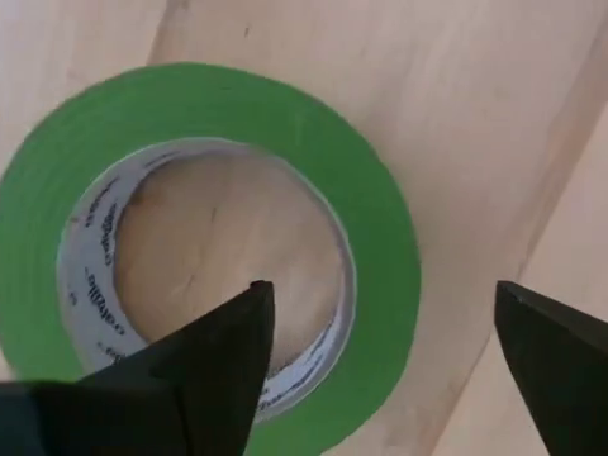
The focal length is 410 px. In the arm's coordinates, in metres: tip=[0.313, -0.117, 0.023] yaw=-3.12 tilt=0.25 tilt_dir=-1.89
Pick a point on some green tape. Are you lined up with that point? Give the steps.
Green tape: pixel (19, 253)
Going straight down, the gripper lands at: (385, 297)
Error right in the image ≈ -0.099 m
Error up in the image ≈ 0.014 m
Image right, in the arm's axes = (cos(yaw), sin(yaw)) = (cos(-3.12), sin(-3.12)) = (-1.000, -0.022)
Image up, in the arm's axes = (-sin(yaw), cos(yaw)) = (0.022, -1.000)
Move = error right × image right + error up × image up = -0.099 × (-1.000, -0.022) + 0.014 × (0.022, -1.000) = (0.099, -0.012) m
Target = tip + move = (0.313, -0.117) + (0.099, -0.012) = (0.412, -0.129) m
Distance to move = √(0.099² + (-0.012)²) = 0.100 m
Lined up (within 0.02 m)? 0.100 ≥ 0.02, so no
